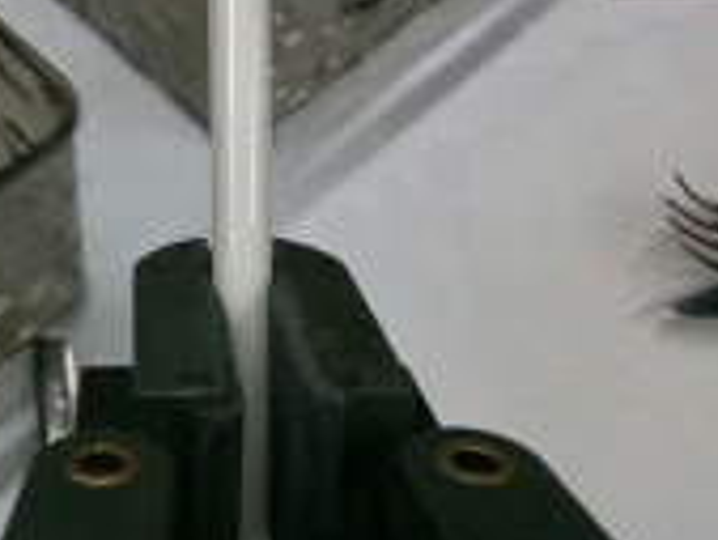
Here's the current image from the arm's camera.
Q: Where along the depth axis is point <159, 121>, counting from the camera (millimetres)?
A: 256 mm
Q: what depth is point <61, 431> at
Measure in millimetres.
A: 209 mm
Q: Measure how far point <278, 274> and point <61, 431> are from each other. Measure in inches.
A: 5.2 in
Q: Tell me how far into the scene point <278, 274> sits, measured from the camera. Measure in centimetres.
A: 9.8 cm
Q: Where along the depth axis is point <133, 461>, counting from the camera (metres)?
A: 0.070 m
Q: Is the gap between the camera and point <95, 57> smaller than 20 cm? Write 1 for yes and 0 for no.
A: 0
